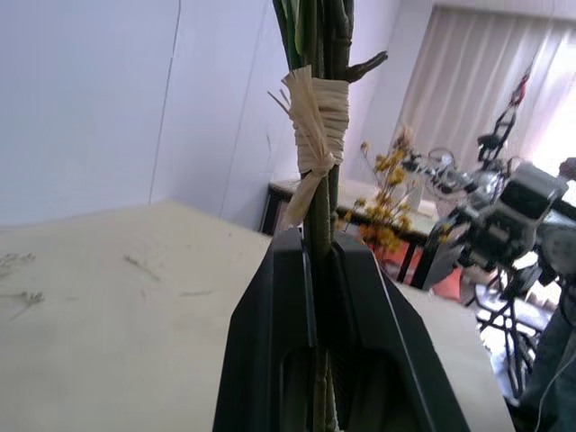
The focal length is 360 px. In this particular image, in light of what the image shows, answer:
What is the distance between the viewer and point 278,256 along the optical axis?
0.237 feet

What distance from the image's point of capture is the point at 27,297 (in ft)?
1.352

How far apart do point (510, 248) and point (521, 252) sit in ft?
0.033

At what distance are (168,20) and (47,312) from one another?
1.975 ft

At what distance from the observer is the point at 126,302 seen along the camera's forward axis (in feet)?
1.493

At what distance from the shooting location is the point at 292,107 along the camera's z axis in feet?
0.271

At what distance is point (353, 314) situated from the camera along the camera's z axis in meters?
0.063

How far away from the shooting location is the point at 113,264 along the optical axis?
0.534 m

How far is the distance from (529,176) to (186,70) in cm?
71.6

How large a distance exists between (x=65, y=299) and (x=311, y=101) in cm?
46.2

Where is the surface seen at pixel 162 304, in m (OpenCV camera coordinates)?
(-0.166, 0.117, 0.471)

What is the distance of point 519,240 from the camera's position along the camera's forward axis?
360mm

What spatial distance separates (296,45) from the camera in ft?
0.278

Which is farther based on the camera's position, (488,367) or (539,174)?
(488,367)

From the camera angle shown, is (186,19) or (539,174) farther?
(186,19)

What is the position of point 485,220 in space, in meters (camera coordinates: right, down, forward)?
(0.211, 0.004, 0.375)

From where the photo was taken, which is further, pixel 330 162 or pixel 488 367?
pixel 488 367
